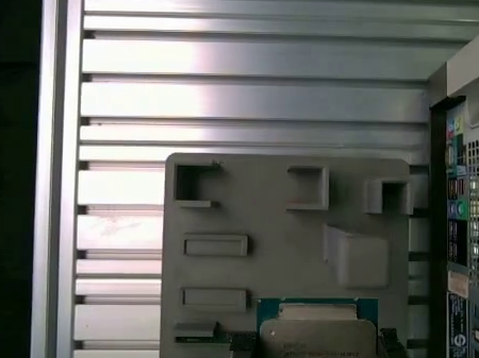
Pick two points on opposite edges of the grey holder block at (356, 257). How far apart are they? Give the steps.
Real size ≈ 3.0 cm
Edge pixels: (356, 234), (356, 288)
Apparent size = 288 - 234 = 54 px
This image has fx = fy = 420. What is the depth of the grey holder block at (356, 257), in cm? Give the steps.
Distance = focal length · real size / apparent size = 420 · 3.0 / 54 = 23.3 cm
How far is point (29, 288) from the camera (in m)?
1.187
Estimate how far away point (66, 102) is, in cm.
37.9
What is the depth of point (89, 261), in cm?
37.5
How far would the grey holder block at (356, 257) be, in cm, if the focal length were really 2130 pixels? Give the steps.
Distance = focal length · real size / apparent size = 2130 · 3.0 / 54 = 118.3 cm
